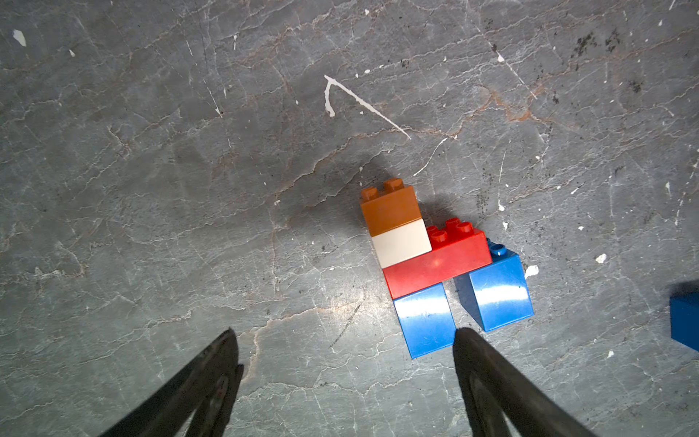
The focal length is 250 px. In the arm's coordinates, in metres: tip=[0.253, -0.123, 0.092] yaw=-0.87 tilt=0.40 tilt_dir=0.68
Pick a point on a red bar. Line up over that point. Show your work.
Red bar: pixel (459, 254)
Where the gripper would land: (348, 277)
Offset right in the picture ≈ 0.065 m
Offset up in the picture ≈ 0.023 m
Picture right, in the arm's axes = (cos(yaw), sin(yaw)) = (cos(-0.87), sin(-0.87)) = (0.645, -0.764)
Picture up, in the arm's axes = (-sin(yaw), cos(yaw)) = (0.764, 0.645)
Move = offset right * picture right + offset up * picture up = 0.065 * (0.645, -0.764) + 0.023 * (0.764, 0.645) = (0.059, -0.035) m
New position = tip + move = (0.253, -0.123) + (0.059, -0.035) = (0.312, -0.158) m
Length of the move = sqrt(0.059^2 + (-0.035)^2) = 0.069 m
Lined up before moving (within 0.02 m)? 0.069 >= 0.02, so no
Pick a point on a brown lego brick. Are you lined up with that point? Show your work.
Brown lego brick: pixel (389, 207)
Where the gripper would land: (348, 277)
Offset right in the picture ≈ 0.023 m
Offset up in the picture ≈ 0.050 m
Picture right, in the arm's axes = (cos(yaw), sin(yaw)) = (cos(-0.87), sin(-0.87)) = (0.645, -0.764)
Picture up, in the arm's axes = (-sin(yaw), cos(yaw)) = (0.764, 0.645)
Move = offset right * picture right + offset up * picture up = 0.023 * (0.645, -0.764) + 0.050 * (0.764, 0.645) = (0.053, 0.015) m
New position = tip + move = (0.253, -0.123) + (0.053, 0.015) = (0.306, -0.108) m
Length of the move = sqrt(0.053^2 + 0.015^2) = 0.055 m
Lined up (within 0.02 m)? 0.055 >= 0.02, so no
